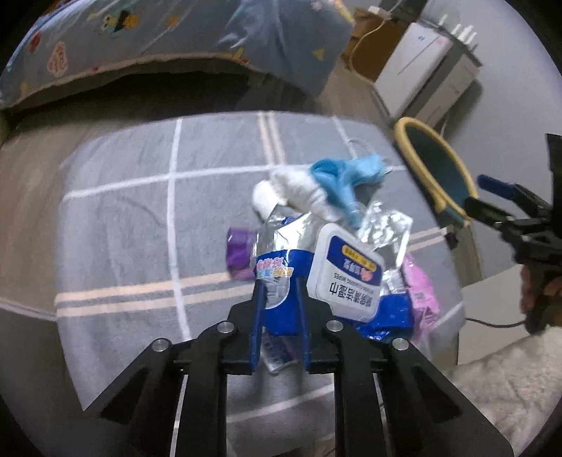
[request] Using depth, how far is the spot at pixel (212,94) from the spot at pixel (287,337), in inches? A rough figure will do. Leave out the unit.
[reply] 31
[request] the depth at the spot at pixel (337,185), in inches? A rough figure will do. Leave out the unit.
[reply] 8
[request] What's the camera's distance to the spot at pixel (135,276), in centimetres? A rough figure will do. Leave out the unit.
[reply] 16
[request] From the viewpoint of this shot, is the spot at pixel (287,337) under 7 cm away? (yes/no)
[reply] No
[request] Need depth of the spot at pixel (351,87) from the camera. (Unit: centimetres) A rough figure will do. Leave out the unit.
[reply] 96
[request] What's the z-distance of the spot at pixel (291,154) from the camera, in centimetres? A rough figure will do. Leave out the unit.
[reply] 27
